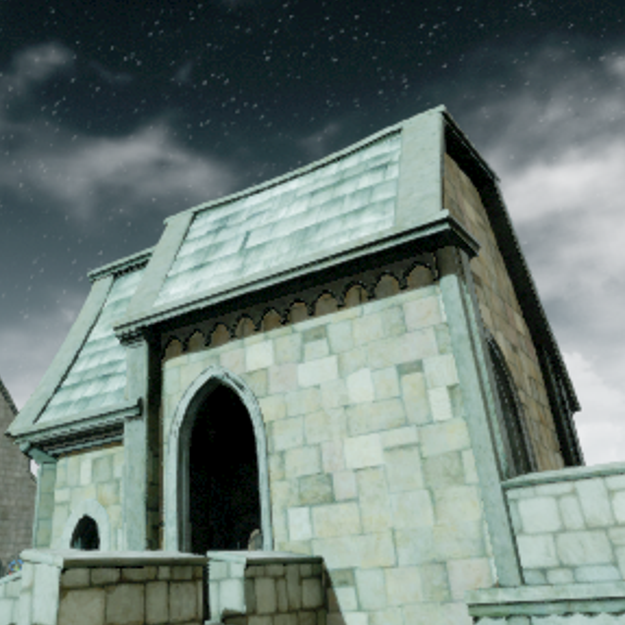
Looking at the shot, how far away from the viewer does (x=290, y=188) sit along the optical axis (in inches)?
544

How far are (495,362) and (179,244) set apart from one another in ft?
21.8

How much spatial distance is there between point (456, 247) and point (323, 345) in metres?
2.69

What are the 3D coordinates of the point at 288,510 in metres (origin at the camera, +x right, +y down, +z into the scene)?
(-0.44, 3.01, 11.38)

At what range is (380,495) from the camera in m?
10.7

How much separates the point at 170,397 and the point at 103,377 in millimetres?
2161

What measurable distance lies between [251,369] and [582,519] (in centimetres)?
559

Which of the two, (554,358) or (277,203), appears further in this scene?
(554,358)

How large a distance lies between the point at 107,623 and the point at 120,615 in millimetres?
182

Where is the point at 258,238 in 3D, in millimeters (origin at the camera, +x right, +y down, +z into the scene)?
(-1070, -1437, 13031)

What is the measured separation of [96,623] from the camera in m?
7.05

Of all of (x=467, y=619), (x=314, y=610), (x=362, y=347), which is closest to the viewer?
(x=467, y=619)

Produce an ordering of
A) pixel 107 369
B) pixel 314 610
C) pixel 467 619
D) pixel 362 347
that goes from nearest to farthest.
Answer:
pixel 467 619, pixel 314 610, pixel 362 347, pixel 107 369

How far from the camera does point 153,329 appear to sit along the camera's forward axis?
13406mm

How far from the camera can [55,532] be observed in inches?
544

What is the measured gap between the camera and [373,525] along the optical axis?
10.6m

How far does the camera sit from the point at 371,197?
12.0 metres

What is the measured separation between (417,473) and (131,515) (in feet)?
17.0

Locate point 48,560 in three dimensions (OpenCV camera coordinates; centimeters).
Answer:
(-257, 235, 689)

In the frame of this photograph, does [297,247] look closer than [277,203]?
Yes

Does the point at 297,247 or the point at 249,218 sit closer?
the point at 297,247

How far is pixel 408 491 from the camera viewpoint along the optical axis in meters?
10.5

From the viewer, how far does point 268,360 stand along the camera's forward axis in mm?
12289
